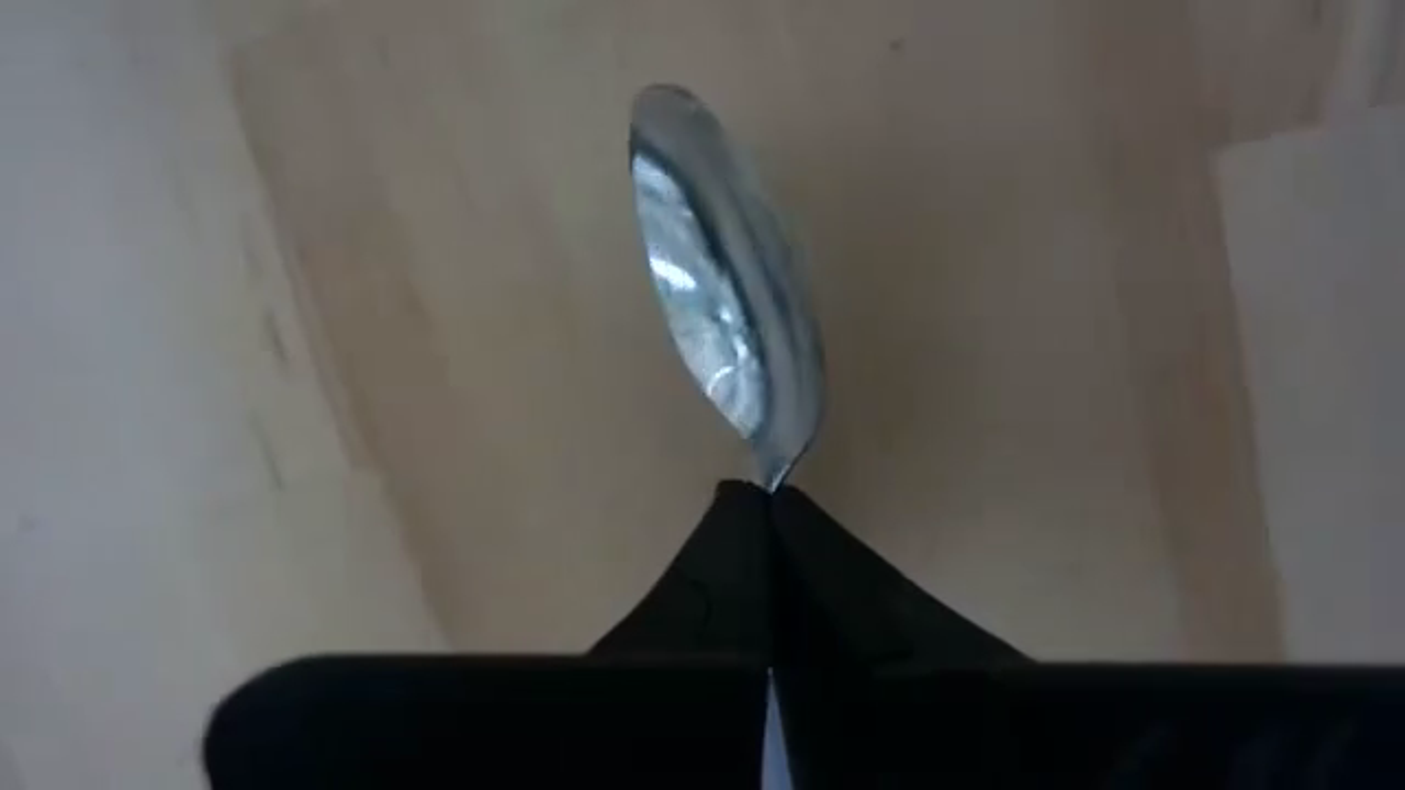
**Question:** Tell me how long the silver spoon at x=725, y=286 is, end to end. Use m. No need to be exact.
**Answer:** 0.06 m, roughly.

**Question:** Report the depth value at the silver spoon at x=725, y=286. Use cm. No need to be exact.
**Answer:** It's about 10 cm away.

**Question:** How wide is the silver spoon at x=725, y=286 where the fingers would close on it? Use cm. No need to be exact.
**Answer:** roughly 2 cm

